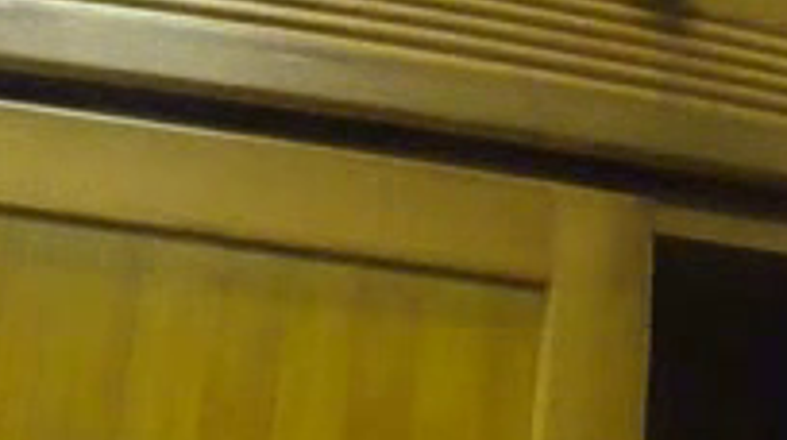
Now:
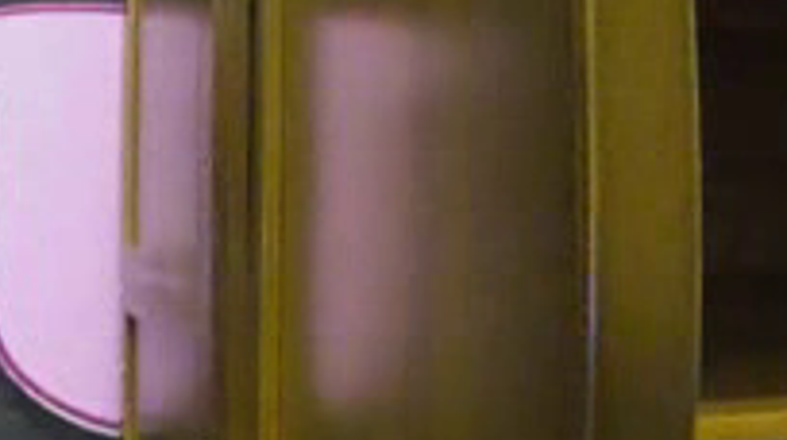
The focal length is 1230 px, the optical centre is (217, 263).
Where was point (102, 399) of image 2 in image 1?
out of view
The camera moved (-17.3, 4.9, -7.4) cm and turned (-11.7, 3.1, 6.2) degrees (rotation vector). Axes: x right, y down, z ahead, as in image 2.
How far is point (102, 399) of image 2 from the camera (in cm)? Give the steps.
Match in image 1: out of view, so can't triangulate
Depth ≈ 76.0 cm
